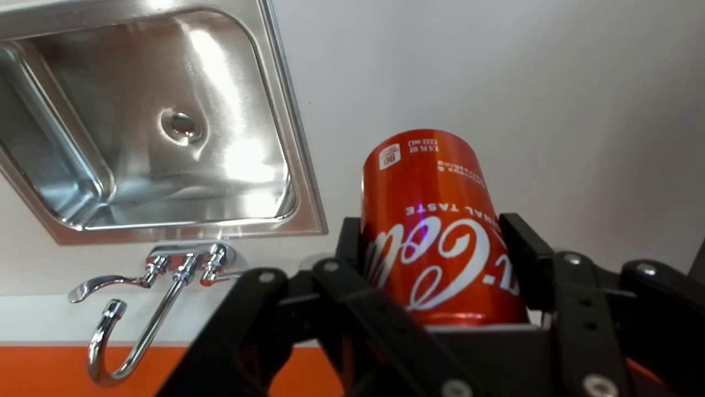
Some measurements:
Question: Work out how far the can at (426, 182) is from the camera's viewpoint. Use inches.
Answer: 5.9 in

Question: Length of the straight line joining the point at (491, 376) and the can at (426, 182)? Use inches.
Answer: 3.1 in

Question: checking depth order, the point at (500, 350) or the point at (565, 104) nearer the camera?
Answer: the point at (500, 350)

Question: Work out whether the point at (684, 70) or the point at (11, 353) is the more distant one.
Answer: the point at (11, 353)

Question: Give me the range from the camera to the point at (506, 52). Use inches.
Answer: 17.0 in

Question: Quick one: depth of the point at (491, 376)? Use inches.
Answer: 3.2 in

